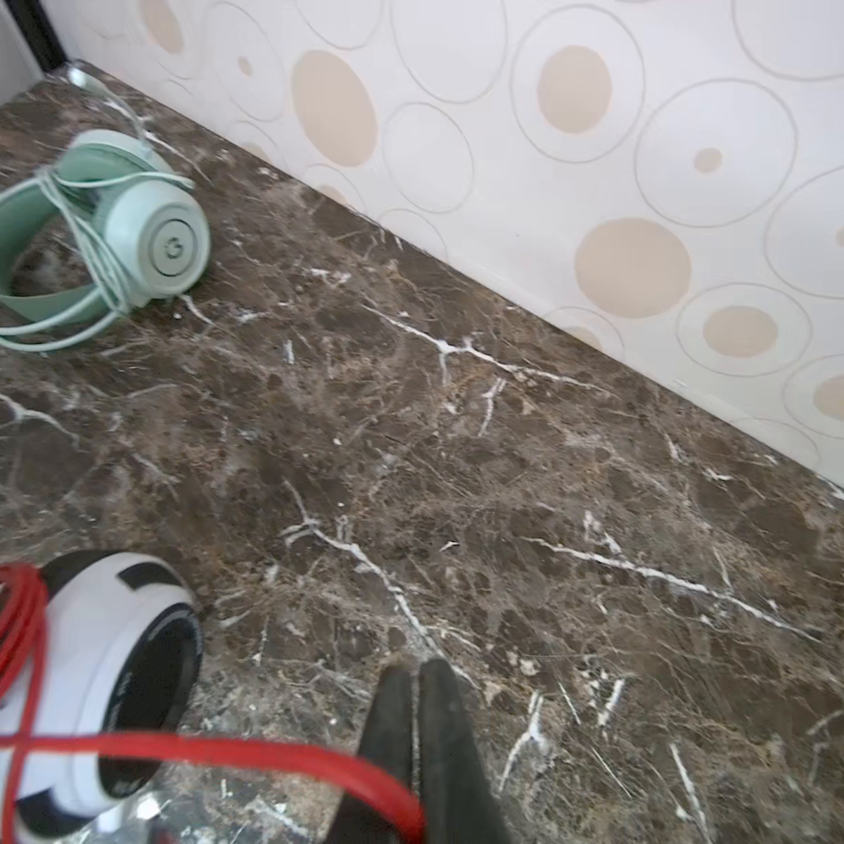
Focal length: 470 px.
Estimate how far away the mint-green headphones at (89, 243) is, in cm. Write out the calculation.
True size ≈ 18.1 cm
Opposite edges: (10, 188), (167, 298)
Size in the image = √((167 - 10)² + (298 - 188)²) = 192 px
Distance from the camera = focal length · true size / size in the image = 470 · 18.1 / 192 = 44.3 cm
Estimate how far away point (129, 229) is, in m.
0.405
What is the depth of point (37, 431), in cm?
41.6
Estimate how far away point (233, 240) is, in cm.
52.5
